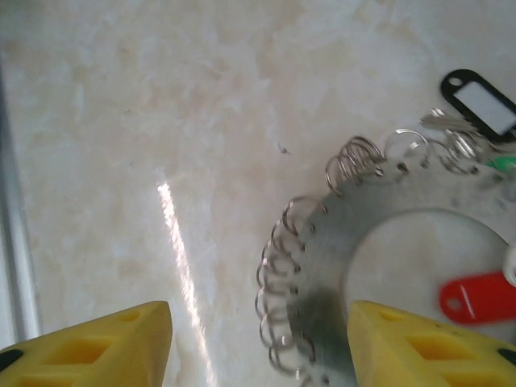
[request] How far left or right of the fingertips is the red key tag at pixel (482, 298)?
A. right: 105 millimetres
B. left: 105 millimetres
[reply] A. right: 105 millimetres
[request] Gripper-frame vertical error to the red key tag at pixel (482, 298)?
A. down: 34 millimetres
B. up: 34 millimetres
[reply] A. down: 34 millimetres
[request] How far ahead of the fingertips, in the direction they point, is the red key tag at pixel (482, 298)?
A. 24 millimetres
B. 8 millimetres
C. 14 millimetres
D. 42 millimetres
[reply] D. 42 millimetres
